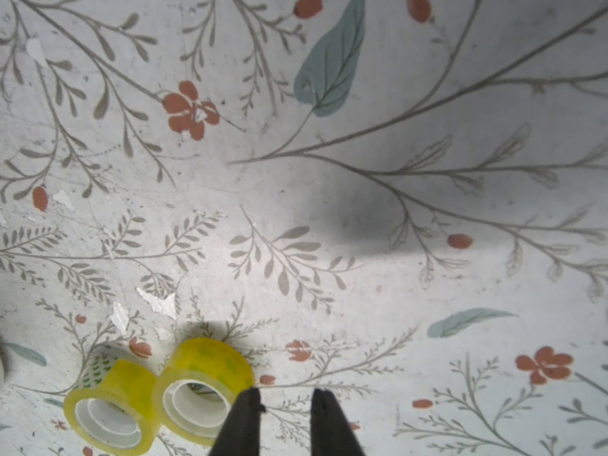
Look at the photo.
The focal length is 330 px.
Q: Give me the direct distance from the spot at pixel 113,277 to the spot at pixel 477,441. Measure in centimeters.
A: Somewhere around 18.4cm.
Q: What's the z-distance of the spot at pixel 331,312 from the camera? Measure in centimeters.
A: Somewhere near 13.9cm.
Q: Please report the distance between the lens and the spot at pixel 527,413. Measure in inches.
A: Somewhere near 5.8in.
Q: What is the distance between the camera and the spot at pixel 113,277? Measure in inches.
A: That's 5.8in.
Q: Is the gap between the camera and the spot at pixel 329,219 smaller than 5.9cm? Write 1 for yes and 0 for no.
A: 0
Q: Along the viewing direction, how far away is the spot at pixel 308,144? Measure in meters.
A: 0.111m, roughly.
